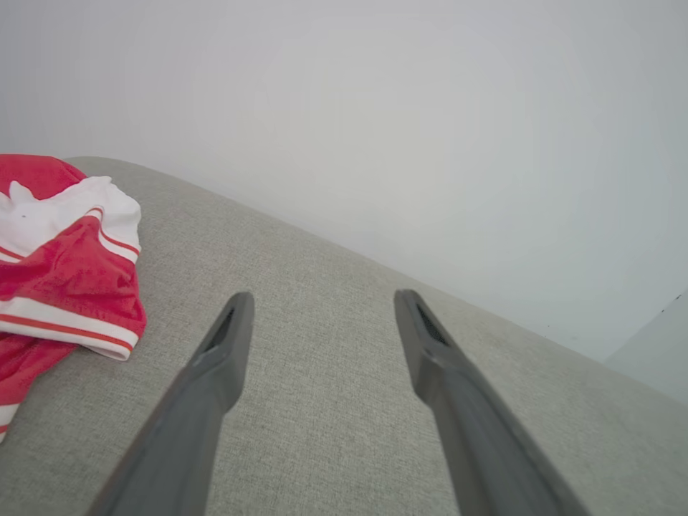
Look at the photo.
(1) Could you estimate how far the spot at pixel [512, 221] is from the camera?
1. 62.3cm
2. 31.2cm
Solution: 1.
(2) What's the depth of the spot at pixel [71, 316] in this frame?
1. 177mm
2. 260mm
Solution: 1.
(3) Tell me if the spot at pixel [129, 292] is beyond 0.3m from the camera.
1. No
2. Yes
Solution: 1.
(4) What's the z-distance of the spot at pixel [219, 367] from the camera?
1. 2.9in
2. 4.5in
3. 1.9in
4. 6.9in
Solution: 1.
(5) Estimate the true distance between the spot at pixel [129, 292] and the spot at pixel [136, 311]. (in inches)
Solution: 0.7in
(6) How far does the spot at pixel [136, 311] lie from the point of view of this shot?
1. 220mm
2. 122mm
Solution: 1.
